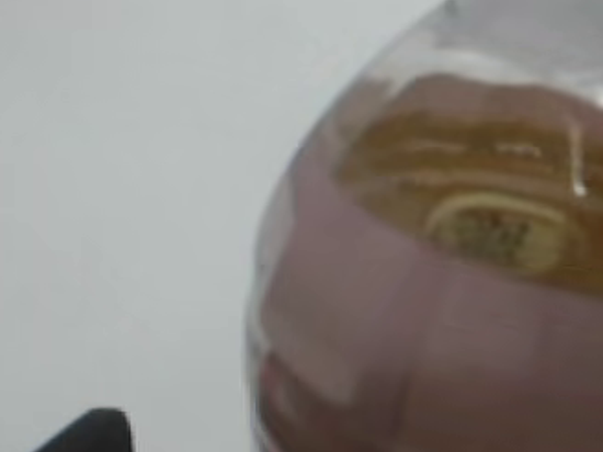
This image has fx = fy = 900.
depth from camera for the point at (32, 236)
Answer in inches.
It's 14.7 in away.
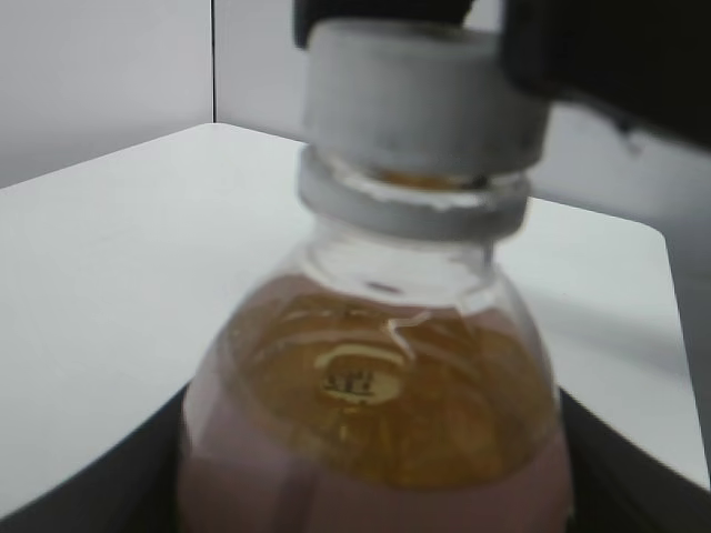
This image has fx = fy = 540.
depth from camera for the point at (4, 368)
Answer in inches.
It's 12.0 in away.
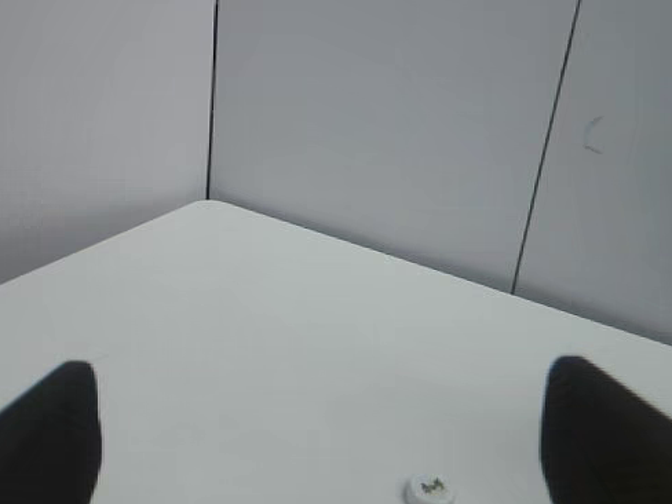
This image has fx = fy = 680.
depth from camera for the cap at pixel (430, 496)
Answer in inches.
It's 16.3 in away.
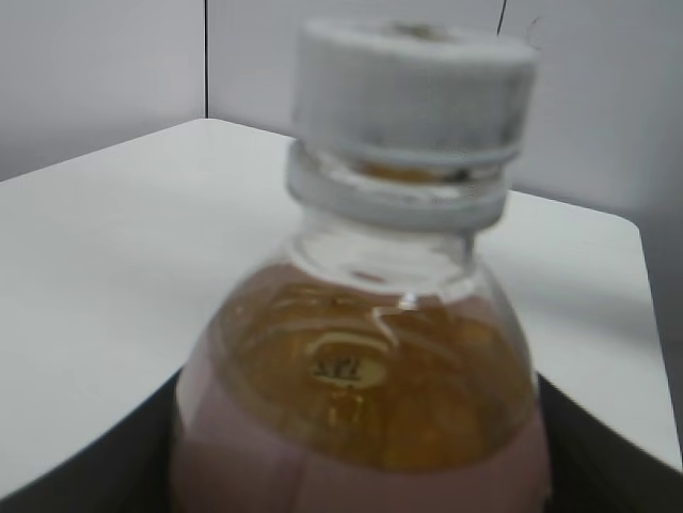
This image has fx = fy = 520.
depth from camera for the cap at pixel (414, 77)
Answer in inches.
It's 22.1 in away.
